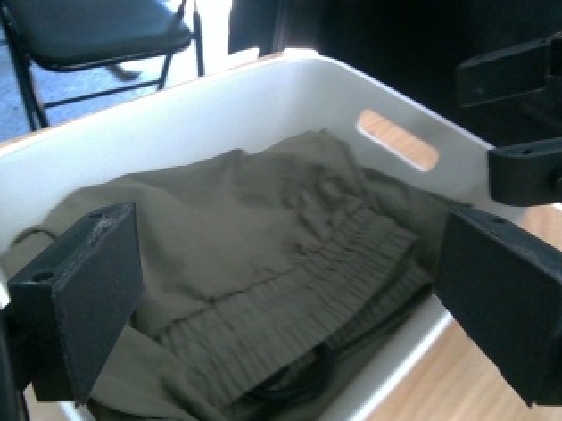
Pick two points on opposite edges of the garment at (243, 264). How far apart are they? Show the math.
Real size ≈ 16.0 cm
Opposite edges: (184, 167), (307, 369)
Size in the image = √((307 − 184)² + (369 − 167)²) = 237 px
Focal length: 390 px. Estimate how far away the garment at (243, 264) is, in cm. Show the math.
Depth = focal length × real size ÷ size in the image = 390 × 16.0 ÷ 237 = 26.3 cm
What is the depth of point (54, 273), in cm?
6.5
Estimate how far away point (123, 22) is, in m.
0.90
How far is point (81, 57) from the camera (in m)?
0.81
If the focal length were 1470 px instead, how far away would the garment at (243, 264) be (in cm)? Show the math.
Depth = focal length × real size ÷ size in the image = 1470 × 16.0 ÷ 237 = 99.2 cm
